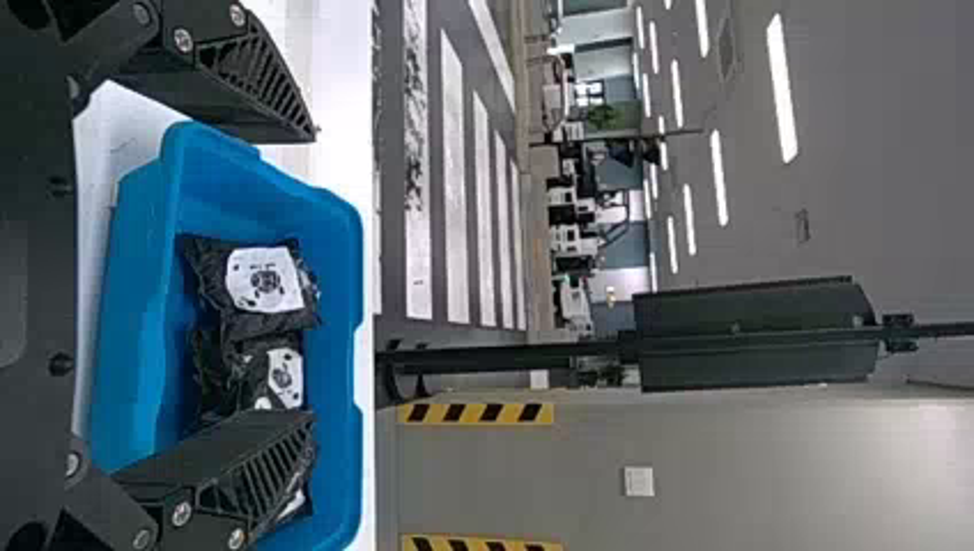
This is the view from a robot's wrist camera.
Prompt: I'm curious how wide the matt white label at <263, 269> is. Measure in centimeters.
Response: 5.9 cm

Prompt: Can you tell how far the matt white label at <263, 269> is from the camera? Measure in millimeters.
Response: 416 mm

